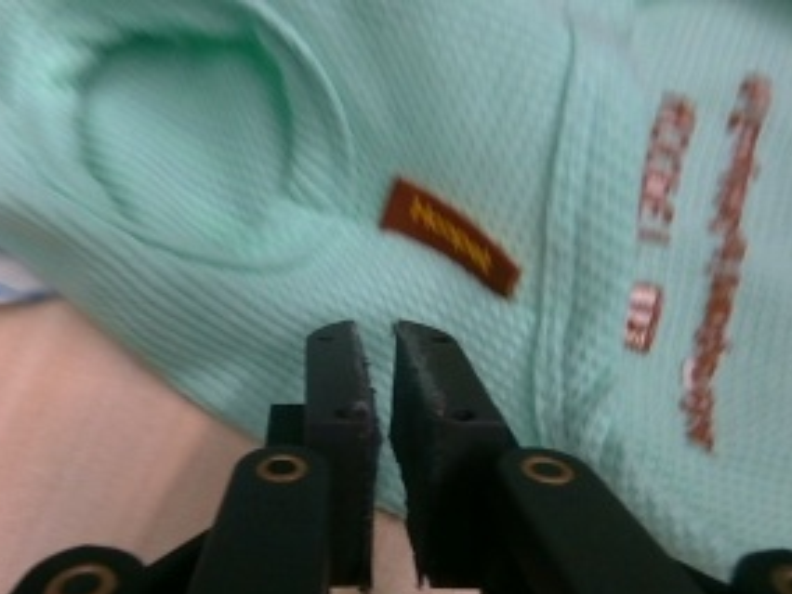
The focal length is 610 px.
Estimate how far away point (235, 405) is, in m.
0.104
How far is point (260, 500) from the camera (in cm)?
6.4
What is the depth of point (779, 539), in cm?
10.1
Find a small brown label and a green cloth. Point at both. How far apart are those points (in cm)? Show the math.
Small brown label: pixel (450, 235), depth ~ 11.5 cm
Green cloth: pixel (319, 210), depth ~ 11.9 cm
Gap across the image ~ 2.5 cm
Depth gap = 11.9 - 11.5 = 0.4 cm
Total distance = sqrt(gap across the image**2 + depth gap**2) = sqrt(2.5**2 + 0.4**2) = 2.5 cm
